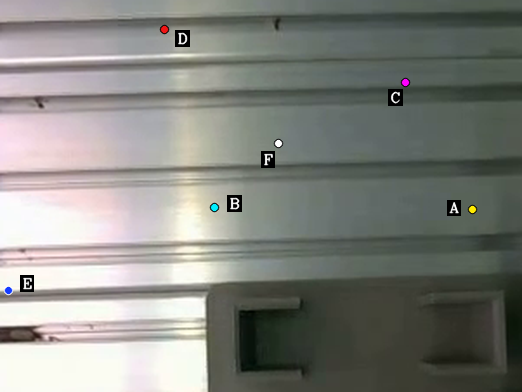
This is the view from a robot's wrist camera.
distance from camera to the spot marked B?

36.0 centimetres.

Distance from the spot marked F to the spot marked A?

10.7 centimetres.

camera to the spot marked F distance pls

36.4 centimetres.

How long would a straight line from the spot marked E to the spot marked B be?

11.5 centimetres.

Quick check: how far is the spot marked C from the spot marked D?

12.9 centimetres.

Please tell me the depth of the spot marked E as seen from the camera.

36.1 centimetres.

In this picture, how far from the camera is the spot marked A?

35.3 centimetres.

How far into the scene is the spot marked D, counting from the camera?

37.7 centimetres.

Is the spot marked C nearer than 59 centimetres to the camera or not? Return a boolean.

True

